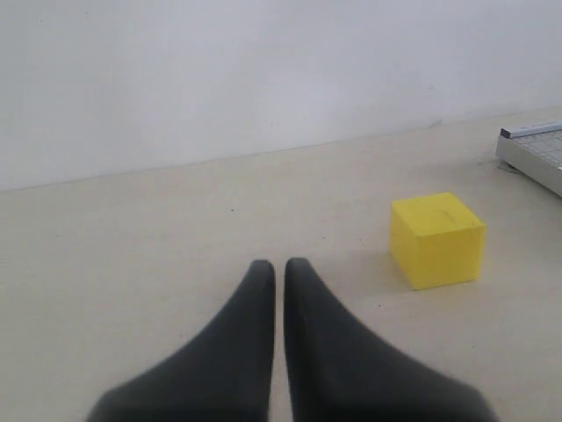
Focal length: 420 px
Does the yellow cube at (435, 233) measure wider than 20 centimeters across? nope
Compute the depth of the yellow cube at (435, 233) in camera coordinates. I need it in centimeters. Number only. 36.3
